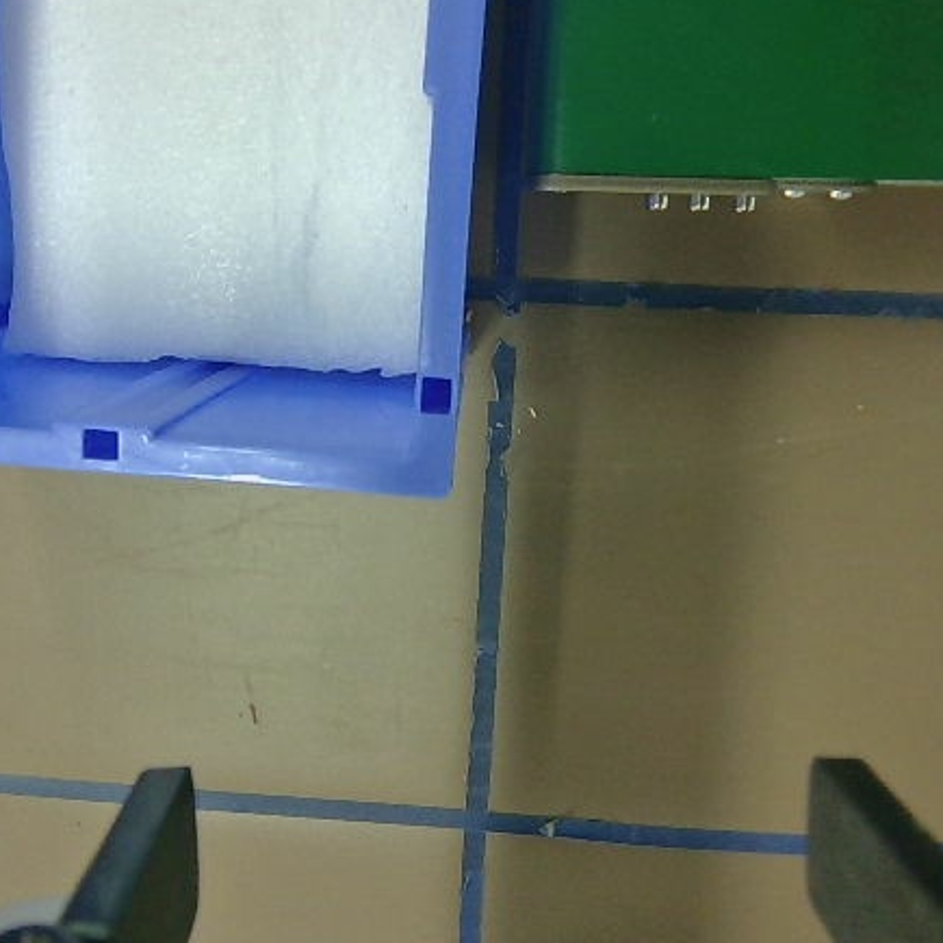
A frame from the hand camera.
Prompt: How far must the jaws travel forward to reach the level of the white foam at pixel (215, 107)? Tell me briefly.
Response: About 9.4 in along the axis.

Prompt: How big a vertical shift, in the gripper's own frame, aims the gripper at the white foam at pixel (215, 107)? Tell me briefly.
Response: 6.1 in up in the tool frame.

Prompt: Right or left: which way to slide the gripper toward the white foam at pixel (215, 107)? Tell me briefly.
Response: Left, no doubt.

